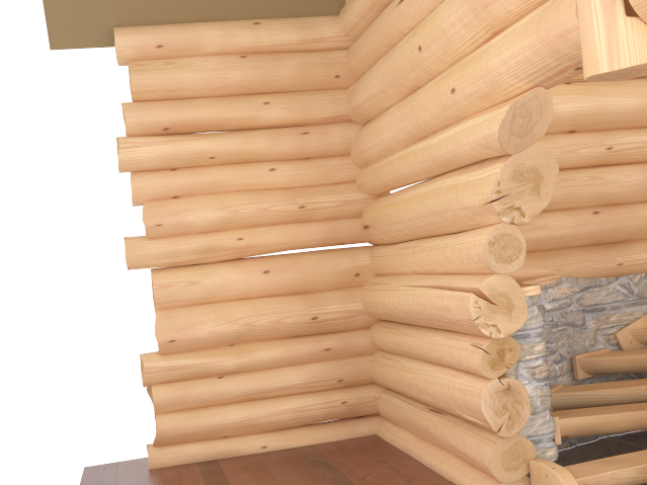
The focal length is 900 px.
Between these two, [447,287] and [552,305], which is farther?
[552,305]

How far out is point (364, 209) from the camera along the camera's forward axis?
9.37m

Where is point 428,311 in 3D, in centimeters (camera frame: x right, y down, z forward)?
(85, 55, 718)

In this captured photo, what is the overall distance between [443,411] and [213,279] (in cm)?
278

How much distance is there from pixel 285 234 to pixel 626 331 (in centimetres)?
348

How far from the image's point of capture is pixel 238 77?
29.9 ft

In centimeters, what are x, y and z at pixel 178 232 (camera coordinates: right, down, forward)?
(-144, -10, 903)

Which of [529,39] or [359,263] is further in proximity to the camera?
[359,263]

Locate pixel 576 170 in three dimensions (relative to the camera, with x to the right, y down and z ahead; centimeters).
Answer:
(226, -64, 797)

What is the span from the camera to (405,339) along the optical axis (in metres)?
8.13

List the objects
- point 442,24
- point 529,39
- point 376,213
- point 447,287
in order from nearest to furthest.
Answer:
point 529,39, point 442,24, point 447,287, point 376,213

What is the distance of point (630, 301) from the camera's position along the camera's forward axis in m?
8.08

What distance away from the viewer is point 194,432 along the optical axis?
352 inches

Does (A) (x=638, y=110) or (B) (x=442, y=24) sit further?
(A) (x=638, y=110)

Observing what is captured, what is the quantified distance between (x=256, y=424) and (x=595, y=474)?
3957 mm

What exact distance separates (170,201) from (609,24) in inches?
222

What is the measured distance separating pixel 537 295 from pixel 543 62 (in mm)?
2052

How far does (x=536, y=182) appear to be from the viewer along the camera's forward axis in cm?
610

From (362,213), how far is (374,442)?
7.72 ft

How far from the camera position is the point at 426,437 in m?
7.89

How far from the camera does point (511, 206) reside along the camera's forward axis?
6149 millimetres

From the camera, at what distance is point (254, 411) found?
908 cm

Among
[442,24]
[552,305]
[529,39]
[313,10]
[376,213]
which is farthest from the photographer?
[313,10]
